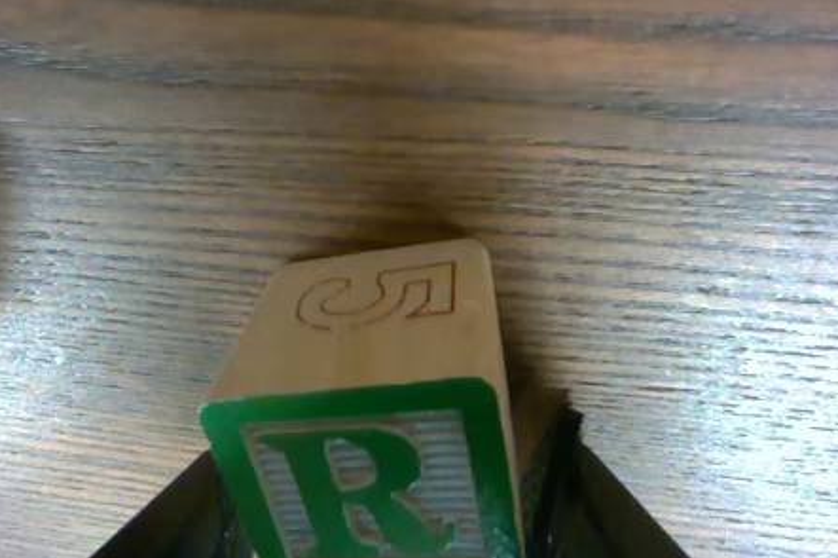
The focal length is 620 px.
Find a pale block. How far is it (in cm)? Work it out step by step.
Location: (357, 424)
Edges: (212, 446), (506, 413)
Apparent size = sqrt((506 - 212)^2 + (446 - 413)^2) = 296 px
Physical size ≈ 3.2 cm
Distance from the camera = focal length * physical size / apparent size = 620 * 3.2 / 296 = 6.7 cm
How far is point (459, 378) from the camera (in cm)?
6.0
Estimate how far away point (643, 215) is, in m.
0.078
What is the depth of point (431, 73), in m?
0.074
